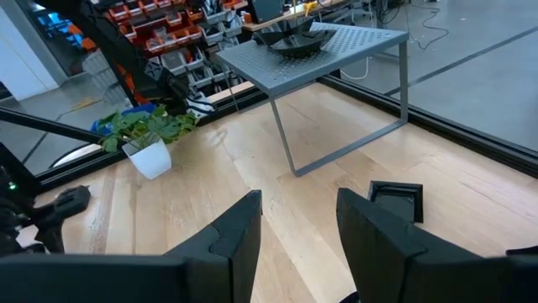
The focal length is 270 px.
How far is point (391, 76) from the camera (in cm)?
259.5
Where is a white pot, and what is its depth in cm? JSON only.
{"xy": [150, 159], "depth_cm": 51.2}
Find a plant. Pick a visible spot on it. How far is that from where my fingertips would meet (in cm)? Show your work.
Where the fingertips would meet: pixel (297, 199), depth ≈ 10.9 cm
Plant: pixel (129, 126), depth ≈ 48.1 cm
Forward = object depth − fingertip depth = 48.1 − 10.9 = 37.2 cm
Right of the fingertips ≈ -26.1 cm
Down from the fingertips ≈ -6.6 cm
Total distance = √(forward² + right² + down²) = √(37.2² + (-26.1)² + (-6.6)²) = 45.9 cm
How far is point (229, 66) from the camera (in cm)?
51.4
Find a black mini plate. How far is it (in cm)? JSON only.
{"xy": [397, 196], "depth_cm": 34.4}
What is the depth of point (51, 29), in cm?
392.4
